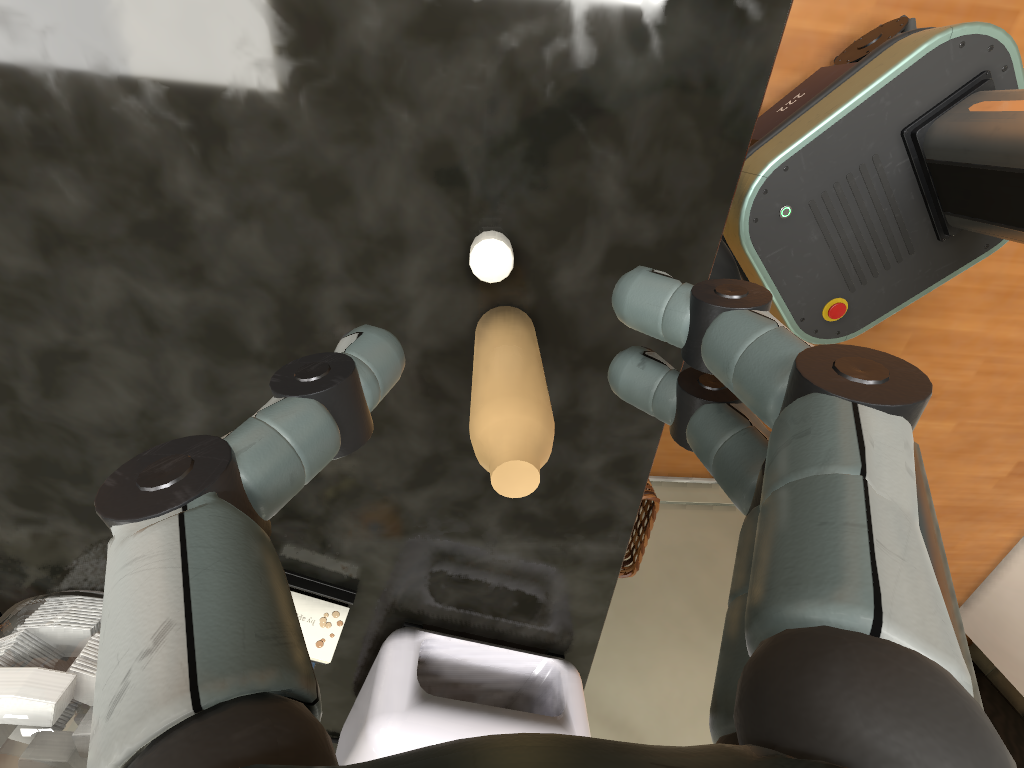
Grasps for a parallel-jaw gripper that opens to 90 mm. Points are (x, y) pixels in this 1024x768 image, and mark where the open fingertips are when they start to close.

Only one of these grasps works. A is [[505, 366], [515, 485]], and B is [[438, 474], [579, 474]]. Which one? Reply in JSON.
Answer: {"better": "A", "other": "slips"}

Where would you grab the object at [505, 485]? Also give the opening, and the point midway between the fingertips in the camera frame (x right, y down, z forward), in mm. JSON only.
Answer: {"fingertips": [[456, 427], [569, 433]], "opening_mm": 56, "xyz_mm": [1, 23, 231]}

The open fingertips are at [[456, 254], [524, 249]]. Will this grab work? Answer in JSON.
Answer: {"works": true}

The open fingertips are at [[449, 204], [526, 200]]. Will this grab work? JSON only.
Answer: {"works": false, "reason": "misses"}

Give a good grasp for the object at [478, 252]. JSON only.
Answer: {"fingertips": [[454, 253], [526, 253]]}

